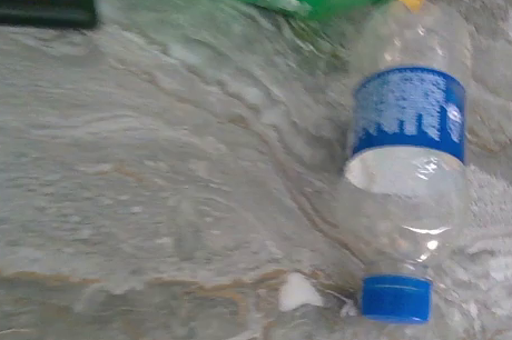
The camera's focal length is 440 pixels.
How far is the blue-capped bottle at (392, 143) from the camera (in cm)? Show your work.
True span ≈ 5.1 cm
Opposite edges: (351, 140), (464, 149)
Span in the image = √((464 − 351)² + (149 − 140)²) = 113 px
Distance from the camera = focal length × true span ÷ span in the image = 440 × 5.1 ÷ 113 = 19.9 cm
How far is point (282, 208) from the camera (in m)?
0.216
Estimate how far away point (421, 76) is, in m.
0.195
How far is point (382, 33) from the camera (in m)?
0.207
